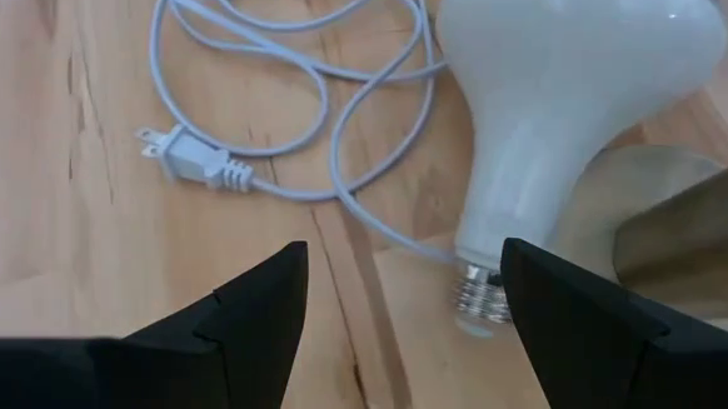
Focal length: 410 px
| the bulb @ [584, 39] left or right of hand | right |
| the bulb @ [584, 39] z-depth | 118 millimeters |
